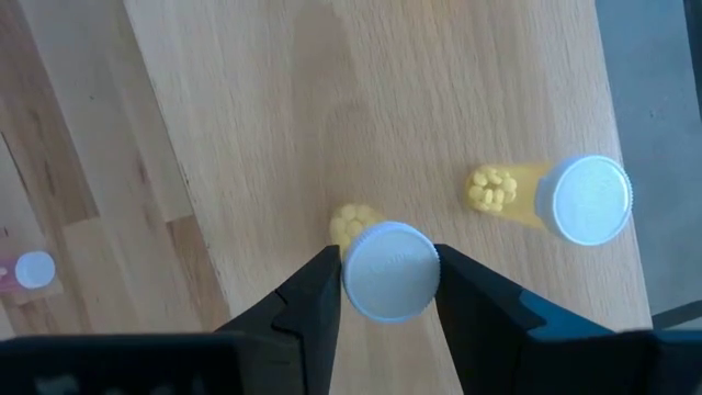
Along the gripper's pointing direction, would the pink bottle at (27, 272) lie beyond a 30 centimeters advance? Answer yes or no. No.
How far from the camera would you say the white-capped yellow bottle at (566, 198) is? 10.0 centimeters.
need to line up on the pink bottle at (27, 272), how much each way 26.2 centimeters to the left and 9.1 centimeters down.
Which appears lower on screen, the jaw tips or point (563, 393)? Point (563, 393).
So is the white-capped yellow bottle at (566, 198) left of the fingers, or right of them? Right.
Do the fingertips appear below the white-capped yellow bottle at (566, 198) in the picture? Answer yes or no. Yes.
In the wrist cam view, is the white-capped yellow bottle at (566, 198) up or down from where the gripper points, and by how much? 2.1 centimeters up.
